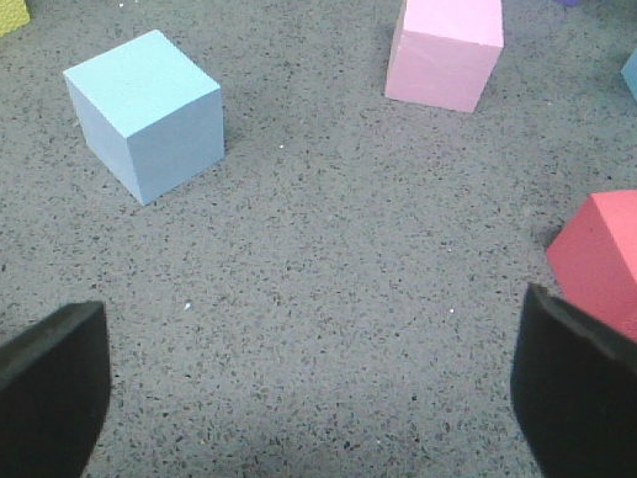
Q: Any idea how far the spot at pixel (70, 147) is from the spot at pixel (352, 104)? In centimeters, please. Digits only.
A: 18.4
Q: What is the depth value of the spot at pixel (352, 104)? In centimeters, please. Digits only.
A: 40.9
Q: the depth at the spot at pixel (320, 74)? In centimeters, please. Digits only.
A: 42.1
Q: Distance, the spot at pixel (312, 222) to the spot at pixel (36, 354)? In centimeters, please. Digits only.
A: 27.6
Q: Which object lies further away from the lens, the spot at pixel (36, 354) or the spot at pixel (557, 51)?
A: spot at pixel (557, 51)
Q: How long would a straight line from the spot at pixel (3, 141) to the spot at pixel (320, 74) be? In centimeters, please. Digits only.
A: 20.9
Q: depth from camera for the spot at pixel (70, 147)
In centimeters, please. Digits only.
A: 36.6
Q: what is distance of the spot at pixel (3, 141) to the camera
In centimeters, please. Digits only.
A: 36.4
